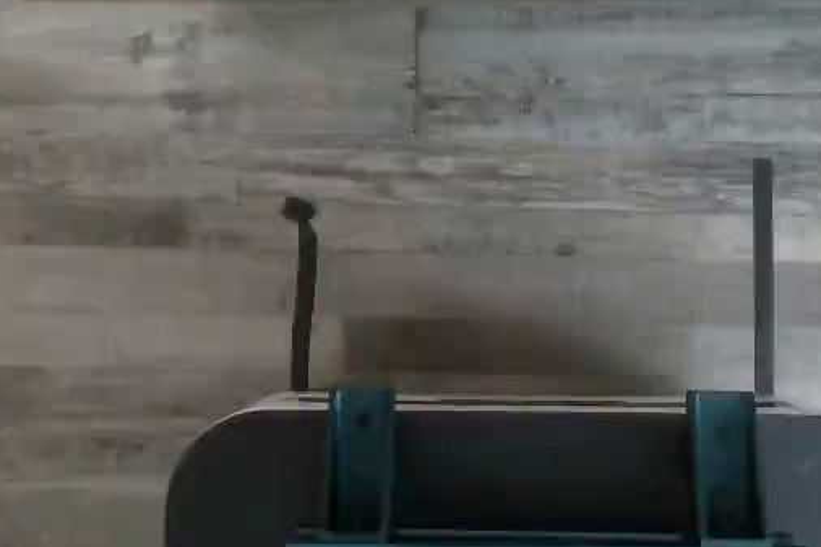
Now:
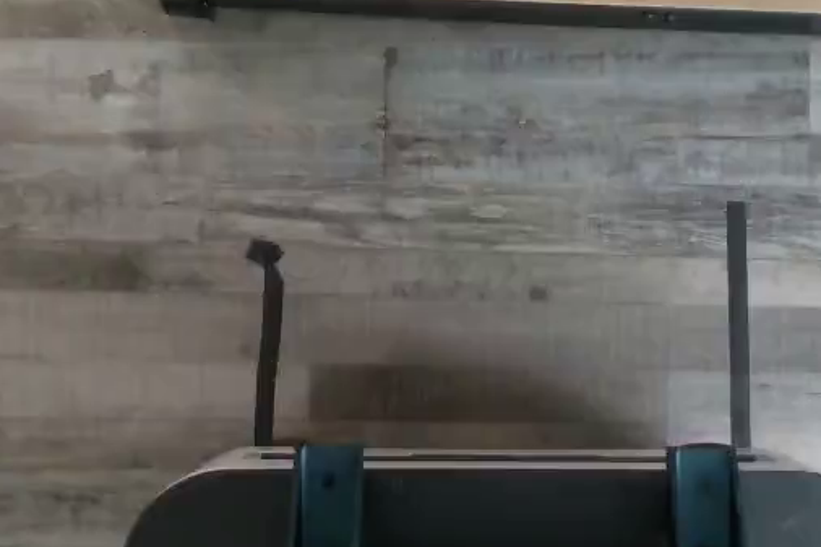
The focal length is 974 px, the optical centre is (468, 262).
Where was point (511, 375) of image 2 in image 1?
[539, 329]
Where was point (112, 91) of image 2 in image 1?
[151, 53]
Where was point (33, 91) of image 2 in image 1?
[75, 53]
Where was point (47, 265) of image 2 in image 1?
[92, 221]
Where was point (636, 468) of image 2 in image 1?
[657, 411]
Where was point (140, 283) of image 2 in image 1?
[180, 239]
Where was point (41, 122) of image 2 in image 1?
[83, 83]
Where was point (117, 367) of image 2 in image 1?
[159, 320]
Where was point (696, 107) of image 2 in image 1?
[724, 65]
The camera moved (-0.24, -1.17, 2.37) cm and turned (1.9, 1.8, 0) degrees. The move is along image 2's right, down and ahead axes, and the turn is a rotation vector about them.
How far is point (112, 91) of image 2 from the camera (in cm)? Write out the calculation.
Match in image 1: (151, 53)
Lens distortion: small
With the camera's turn undone = (151, 53) rotated by (-1.9, -1.8, 0) degrees = (119, 85)
Disparity in x = 119 - 112 = 7 px, too small to triangulate
Estimated depth: about 97.2 cm
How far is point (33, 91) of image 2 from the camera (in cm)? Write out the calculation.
Match in image 1: (75, 53)
Lens distortion: small
With the camera's turn undone = (75, 53) rotated by (-1.9, -1.8, 0) degrees = (42, 84)
Disparity in x = 42 - 33 = 9 px, too small to triangulate
Estimated depth: about 97.2 cm
